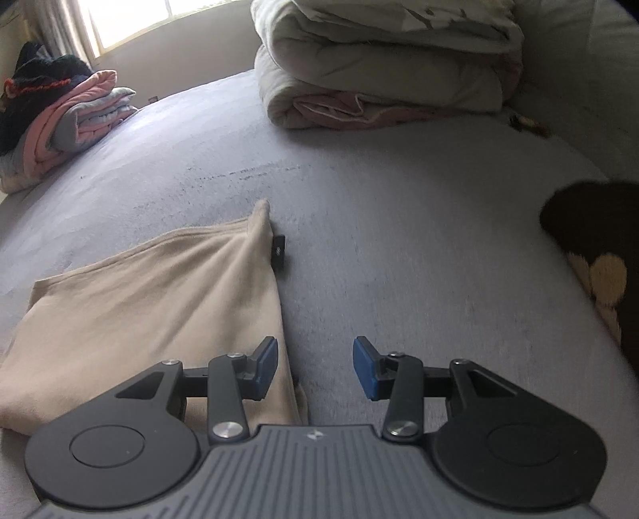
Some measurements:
Compute the depth of the spot at pixel <566, 330> in camera coordinates. In metres, please. Leave out the unit.
0.167
Tell me the distance from the camera to the spot at pixel <318, 281>. In metres, please. Leave out the unit.
0.239
For the spot at pixel <444, 270> and the spot at pixel <269, 31>, which is farther from the camera?
spot at pixel <269, 31>
